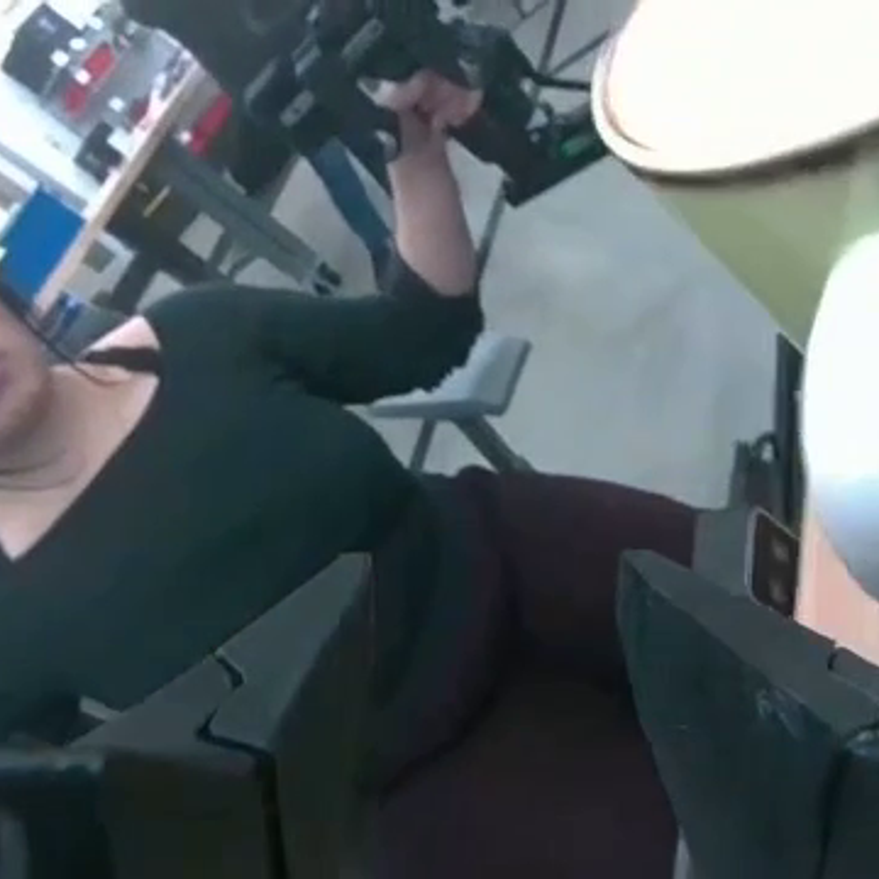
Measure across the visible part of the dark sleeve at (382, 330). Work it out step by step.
Actual size ≈ 26.2 cm
Edge pixels: (219, 353), (483, 316)
Apparent size = sqrt((483 - 219)^2 + (353 - 316)^2) = 267 px
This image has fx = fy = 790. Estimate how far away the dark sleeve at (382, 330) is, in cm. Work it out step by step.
Distance from the camera = focal length * actual size / apparent size = 790 * 26.2 / 267 = 77.5 cm
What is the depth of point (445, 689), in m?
0.644
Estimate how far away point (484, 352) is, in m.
0.880
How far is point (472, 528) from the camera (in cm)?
76.7
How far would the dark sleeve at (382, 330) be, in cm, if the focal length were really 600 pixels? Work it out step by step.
Distance from the camera = focal length * actual size / apparent size = 600 * 26.2 / 267 = 58.9 cm
